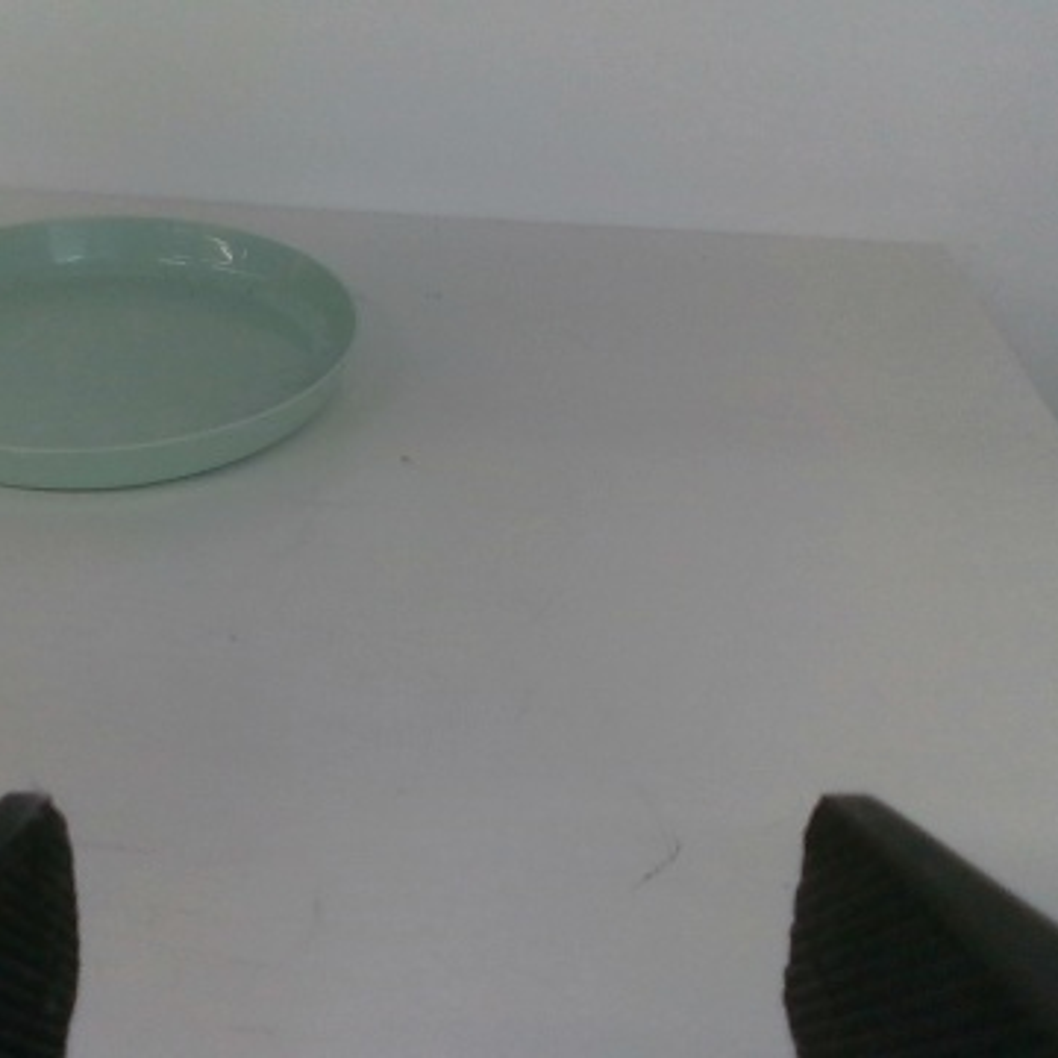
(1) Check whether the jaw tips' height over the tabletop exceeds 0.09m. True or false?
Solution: true
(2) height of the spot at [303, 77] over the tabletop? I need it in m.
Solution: 0.06m
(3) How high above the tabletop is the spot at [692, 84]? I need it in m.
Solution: 0.06m
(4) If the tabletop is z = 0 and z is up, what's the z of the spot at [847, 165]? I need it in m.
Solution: 0.03m
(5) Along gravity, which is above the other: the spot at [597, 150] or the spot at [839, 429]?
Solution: the spot at [597, 150]
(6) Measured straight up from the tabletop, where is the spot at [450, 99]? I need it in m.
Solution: 0.05m
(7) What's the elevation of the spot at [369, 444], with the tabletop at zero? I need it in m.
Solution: 0.00m
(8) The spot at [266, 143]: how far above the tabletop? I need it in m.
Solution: 0.03m
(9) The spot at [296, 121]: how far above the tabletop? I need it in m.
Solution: 0.04m
